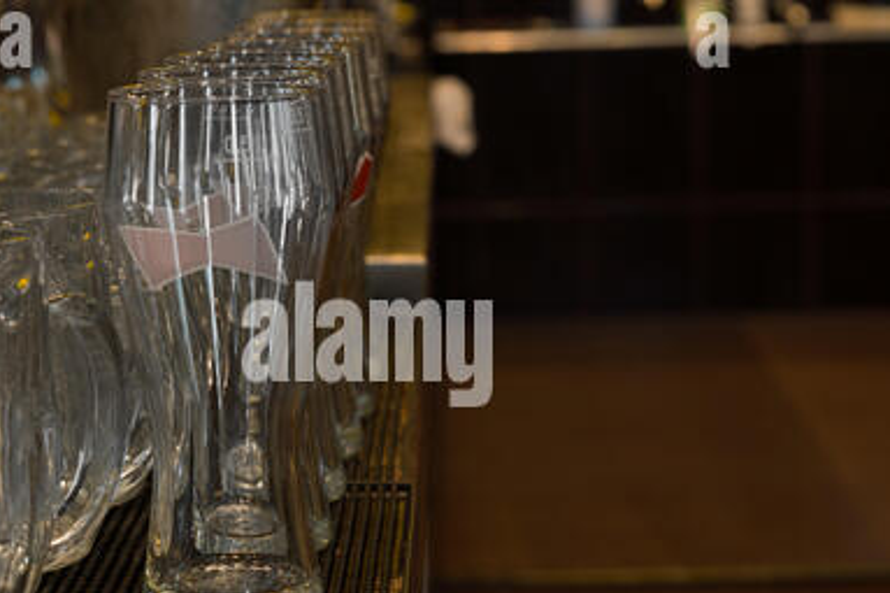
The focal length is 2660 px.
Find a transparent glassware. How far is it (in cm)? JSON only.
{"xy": [207, 338], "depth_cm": 91.9}
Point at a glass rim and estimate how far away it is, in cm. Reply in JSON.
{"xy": [210, 96], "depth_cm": 91.0}
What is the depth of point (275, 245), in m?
0.91
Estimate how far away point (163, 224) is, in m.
0.90
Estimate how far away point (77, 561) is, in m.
1.01
